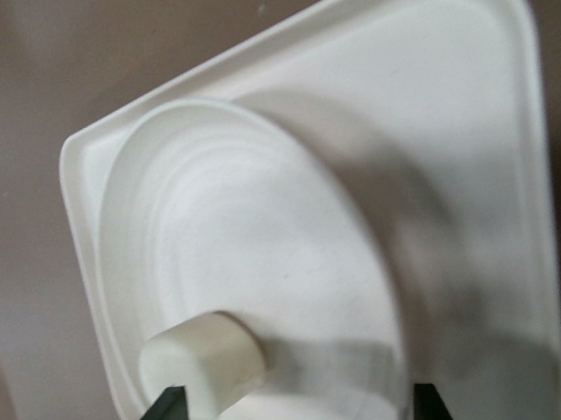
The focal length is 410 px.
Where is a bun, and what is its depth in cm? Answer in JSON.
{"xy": [202, 362], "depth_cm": 17.9}
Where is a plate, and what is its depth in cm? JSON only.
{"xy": [251, 231], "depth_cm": 19.5}
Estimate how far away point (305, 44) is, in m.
0.158
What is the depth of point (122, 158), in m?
0.211
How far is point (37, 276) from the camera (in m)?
0.369
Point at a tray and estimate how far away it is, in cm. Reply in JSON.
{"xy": [485, 147], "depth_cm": 12.5}
